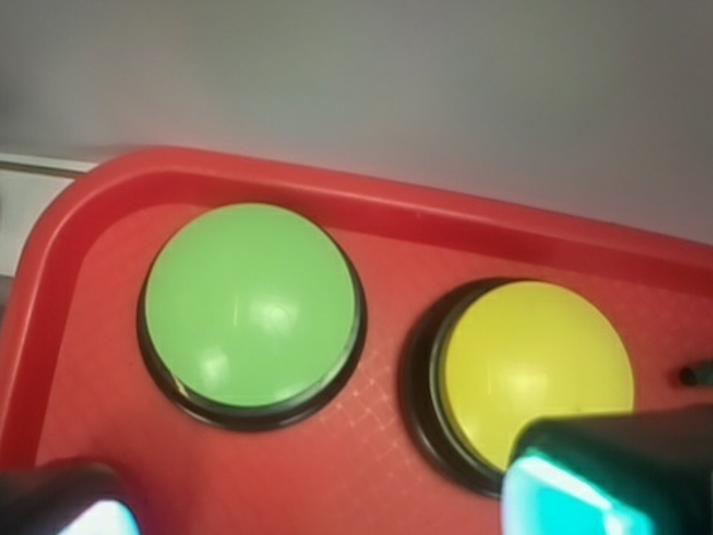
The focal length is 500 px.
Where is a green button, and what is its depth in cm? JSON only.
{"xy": [252, 308], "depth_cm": 16.2}
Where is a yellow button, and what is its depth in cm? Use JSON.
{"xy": [533, 374], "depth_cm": 16.6}
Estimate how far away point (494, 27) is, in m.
0.127
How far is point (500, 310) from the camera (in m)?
0.173
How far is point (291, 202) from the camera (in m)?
0.199
